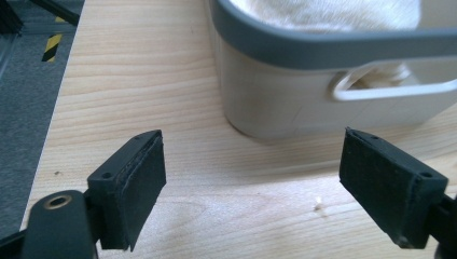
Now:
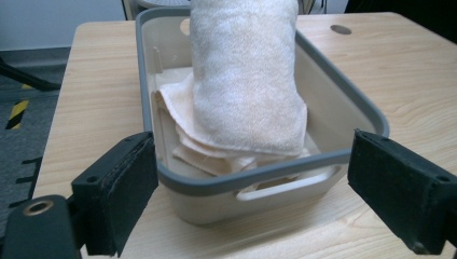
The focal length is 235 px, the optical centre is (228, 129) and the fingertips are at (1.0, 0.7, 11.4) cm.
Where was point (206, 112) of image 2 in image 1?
out of view
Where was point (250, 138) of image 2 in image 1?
[358, 10]
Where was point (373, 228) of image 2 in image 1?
out of view
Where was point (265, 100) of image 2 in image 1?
out of view
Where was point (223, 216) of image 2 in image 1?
[294, 129]
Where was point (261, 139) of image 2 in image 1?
[374, 14]
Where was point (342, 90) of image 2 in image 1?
out of view
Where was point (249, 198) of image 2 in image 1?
[346, 97]
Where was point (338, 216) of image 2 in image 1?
[439, 153]
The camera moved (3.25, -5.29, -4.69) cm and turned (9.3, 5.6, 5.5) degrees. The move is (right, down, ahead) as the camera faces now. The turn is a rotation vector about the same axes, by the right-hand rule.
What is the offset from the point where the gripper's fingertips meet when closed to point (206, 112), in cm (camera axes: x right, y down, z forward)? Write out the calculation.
In image 1: out of view, so can't triangulate
Depth ≈ 20.4 cm
Right of the camera = (x − centre x) × depth / focal length = (206 − 228) × 20.4 / 235 = -1.9 cm
Down from the camera = (y − centre y) × depth / focal length = (112 − 129) × 20.4 / 235 = -1.5 cm
Offset = (right, down, depth) − fingertips = (-1.9, -1.5, 20.4) − (1.0, 0.7, 11.4) = (-2.9, -2.2, 9.0) cm
Between the fingers? no
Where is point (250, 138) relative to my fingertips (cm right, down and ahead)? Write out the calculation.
In image 1: (358, 10)
Lens distortion: small
Corrected for the turn = (358, 10) rotated by (-9.3, -5.6, -5.5) degrees = (313, 49)
Parallax in y = 49 − 138 = -89 px
Pixels from centre = 49 − 129 = -80 px
Depth = (focal length × move down − pixels from centre × move ahead) / parallax = (235 × (-5.29) − (-80) × (-4.69)) / (-89) = (-1243.15 − 375.2) / (-89) = -1618.35 / (-89) = 18.2 cm
Right of the camera = (x − centre x) × depth / focal length = (250 − 228) × 18.2 / 235 = 1.7 cm
Down from the camera = (y − centre y) × depth / focal length = (138 − 129) × 18.2 / 235 = 0.7 cm
Offset = (right, down, depth) − fingertips = (1.7, 0.7, 18.2) − (1.0, 0.7, 11.4) = (0.7, 0.0, 6.8) cm
Between the fingers? no
